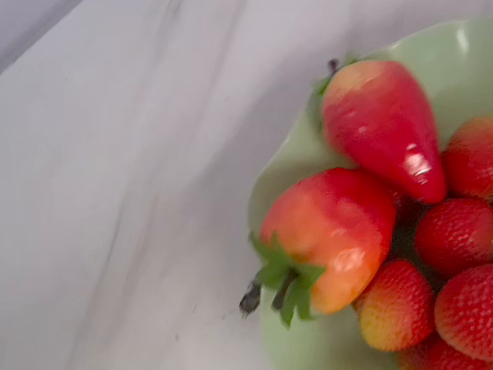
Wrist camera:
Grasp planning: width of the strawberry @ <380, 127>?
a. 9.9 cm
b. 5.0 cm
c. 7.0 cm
b.

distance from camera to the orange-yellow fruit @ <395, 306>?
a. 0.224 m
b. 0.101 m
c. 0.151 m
a.

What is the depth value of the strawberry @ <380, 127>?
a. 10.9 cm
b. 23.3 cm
b.

